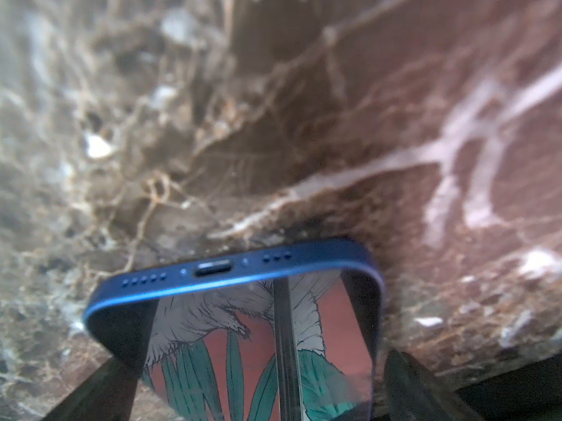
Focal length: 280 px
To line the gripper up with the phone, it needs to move 0.003 metres left.
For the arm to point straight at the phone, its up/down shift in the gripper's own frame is 0.020 metres up.
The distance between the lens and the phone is 0.080 metres.
